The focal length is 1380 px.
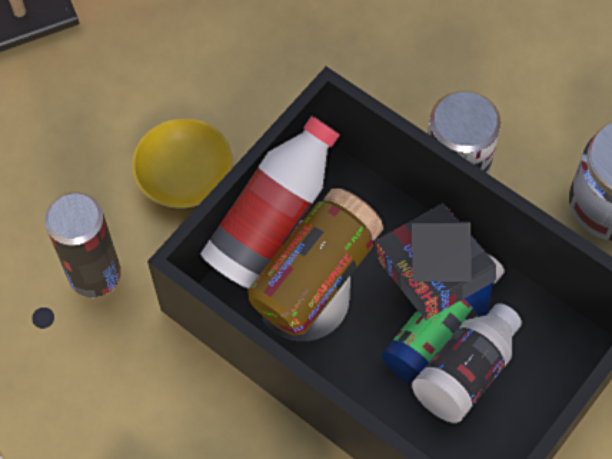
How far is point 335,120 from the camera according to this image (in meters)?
1.37

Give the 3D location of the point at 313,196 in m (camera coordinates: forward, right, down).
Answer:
(1.231, 0.007, -0.029)

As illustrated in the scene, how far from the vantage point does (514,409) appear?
129.8 centimetres

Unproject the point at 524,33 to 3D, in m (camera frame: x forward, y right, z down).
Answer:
(1.477, 0.232, -0.208)

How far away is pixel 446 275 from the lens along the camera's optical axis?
1.26 meters

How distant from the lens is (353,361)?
132.0 centimetres

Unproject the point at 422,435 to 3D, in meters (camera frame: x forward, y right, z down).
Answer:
(1.288, 0.108, 0.191)

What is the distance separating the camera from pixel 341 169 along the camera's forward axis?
1.41m

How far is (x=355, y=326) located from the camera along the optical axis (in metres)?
1.33

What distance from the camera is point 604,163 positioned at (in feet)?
4.26

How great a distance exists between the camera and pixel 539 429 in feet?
4.23

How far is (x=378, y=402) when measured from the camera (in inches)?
51.27
